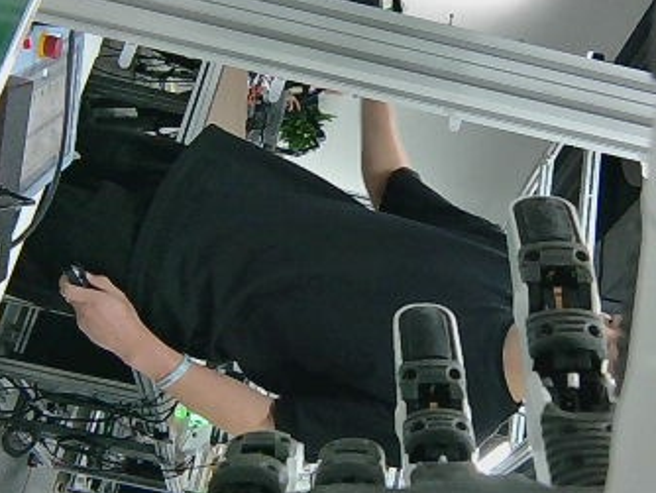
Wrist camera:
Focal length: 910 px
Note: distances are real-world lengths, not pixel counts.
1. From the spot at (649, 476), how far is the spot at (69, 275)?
135.0 cm
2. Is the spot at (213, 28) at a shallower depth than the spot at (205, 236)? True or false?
true
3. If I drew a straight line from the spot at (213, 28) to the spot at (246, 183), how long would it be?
76.2 cm
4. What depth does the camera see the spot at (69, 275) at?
136.2 cm
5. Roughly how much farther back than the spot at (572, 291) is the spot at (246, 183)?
118.8 cm
